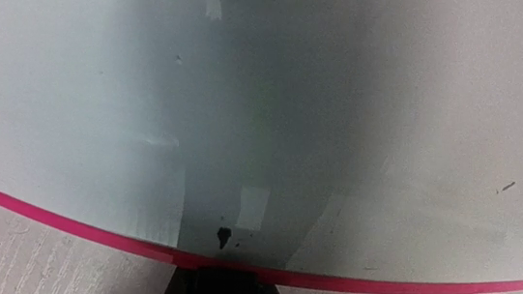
(1) Robot, how far forward along the tool axis is the pink strip seen at (181, 258) from your fingertips? Reply in plain English.
Solution: That'd be 0.3 inches.
(2) What's the left-right separation from the fingertips to the pink strip seen at (181, 258)? Reply in plain English.
Solution: About 0.6 inches left.
